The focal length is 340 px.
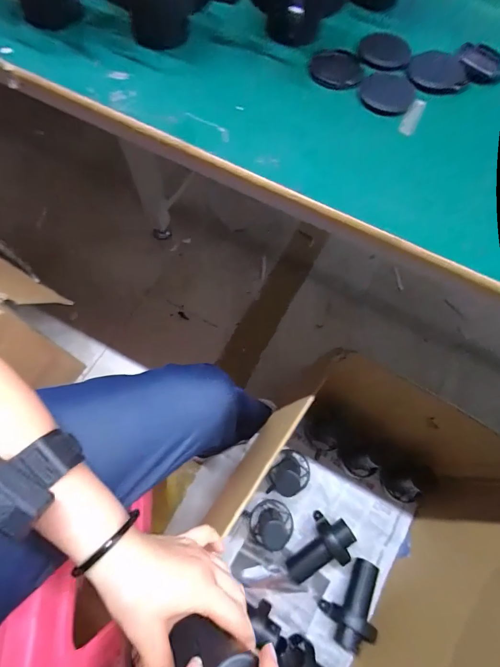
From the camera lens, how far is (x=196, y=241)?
3.710 feet

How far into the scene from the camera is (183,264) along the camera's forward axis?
1.116 metres

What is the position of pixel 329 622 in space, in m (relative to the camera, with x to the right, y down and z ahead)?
(0.178, 0.647, 0.768)

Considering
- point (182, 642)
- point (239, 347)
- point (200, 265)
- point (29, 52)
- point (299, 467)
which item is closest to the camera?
point (182, 642)

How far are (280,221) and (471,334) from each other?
0.696 meters

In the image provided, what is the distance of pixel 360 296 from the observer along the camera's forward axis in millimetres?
1176

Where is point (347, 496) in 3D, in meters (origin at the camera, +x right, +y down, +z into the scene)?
(0.244, 0.408, 0.859)

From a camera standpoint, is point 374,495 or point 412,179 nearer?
point 412,179

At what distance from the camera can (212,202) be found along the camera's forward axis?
108.7cm

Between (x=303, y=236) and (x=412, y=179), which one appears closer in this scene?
(x=412, y=179)

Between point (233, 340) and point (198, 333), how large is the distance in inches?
4.21

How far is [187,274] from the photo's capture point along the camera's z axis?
1108mm

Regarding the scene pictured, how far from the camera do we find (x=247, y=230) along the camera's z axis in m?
1.174

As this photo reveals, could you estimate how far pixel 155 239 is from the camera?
3.667 ft

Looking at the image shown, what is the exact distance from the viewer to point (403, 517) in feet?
2.764

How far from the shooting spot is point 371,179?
35.0cm

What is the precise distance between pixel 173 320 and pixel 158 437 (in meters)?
0.679

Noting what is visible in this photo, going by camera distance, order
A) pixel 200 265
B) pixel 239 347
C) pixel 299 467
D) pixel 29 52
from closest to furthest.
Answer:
pixel 29 52, pixel 299 467, pixel 239 347, pixel 200 265

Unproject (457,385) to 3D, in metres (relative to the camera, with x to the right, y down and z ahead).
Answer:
(0.668, 0.168, 1.106)

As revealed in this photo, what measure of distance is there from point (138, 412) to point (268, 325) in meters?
0.647

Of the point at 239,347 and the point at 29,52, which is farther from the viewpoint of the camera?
the point at 239,347

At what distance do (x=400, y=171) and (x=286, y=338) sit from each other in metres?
0.831

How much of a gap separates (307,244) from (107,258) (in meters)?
0.674
